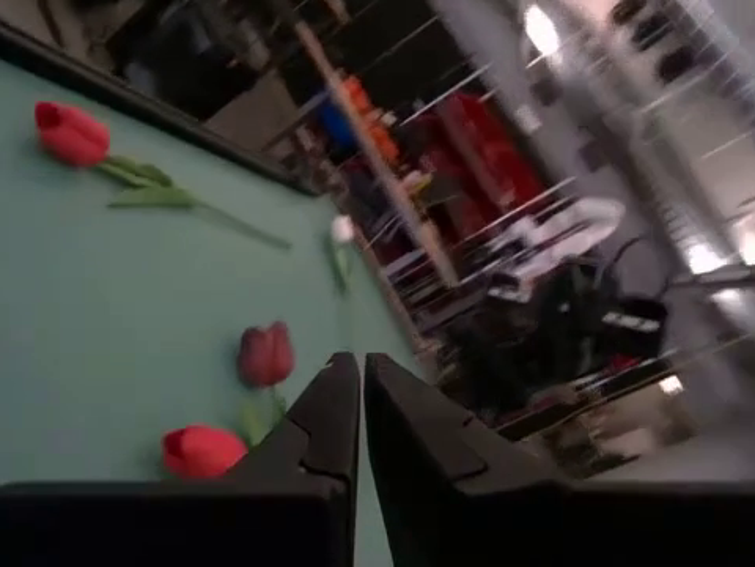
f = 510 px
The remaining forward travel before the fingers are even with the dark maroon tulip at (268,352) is 22.7 cm.
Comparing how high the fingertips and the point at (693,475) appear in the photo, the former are higher.
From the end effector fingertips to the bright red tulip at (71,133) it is 27.6 cm.
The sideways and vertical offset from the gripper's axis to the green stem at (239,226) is 8.6 cm to the left and 5.9 cm down.
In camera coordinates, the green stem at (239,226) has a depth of 50.5 cm.
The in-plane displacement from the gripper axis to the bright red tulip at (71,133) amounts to 15.9 cm to the left and 3.9 cm up.
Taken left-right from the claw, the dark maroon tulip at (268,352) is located 4.4 cm to the left.
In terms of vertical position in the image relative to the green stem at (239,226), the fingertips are further down.
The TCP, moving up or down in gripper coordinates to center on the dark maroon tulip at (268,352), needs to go 11.0 cm down.
